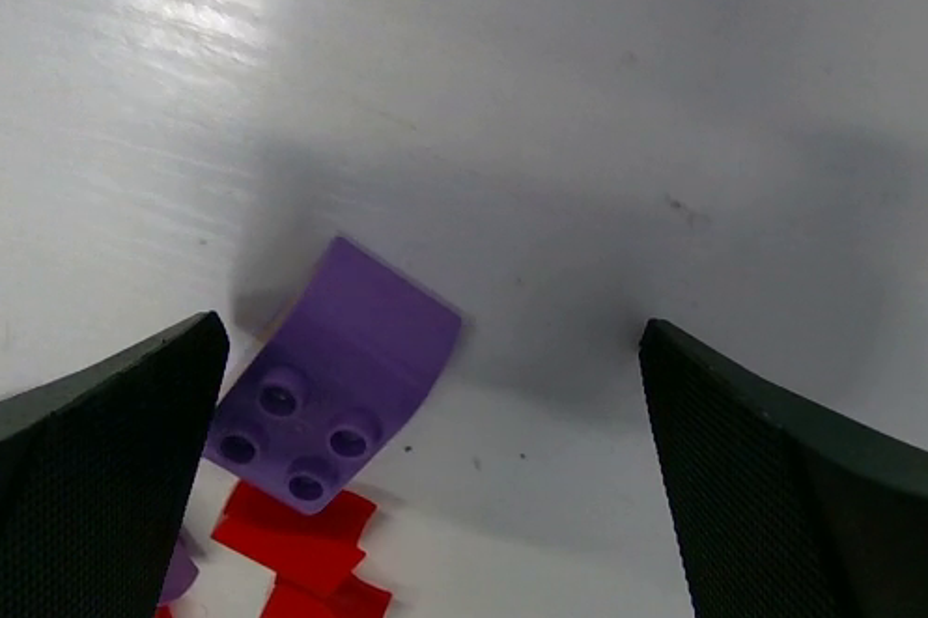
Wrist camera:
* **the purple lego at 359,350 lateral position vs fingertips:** Left by 12 millimetres
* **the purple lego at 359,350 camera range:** 135 millimetres
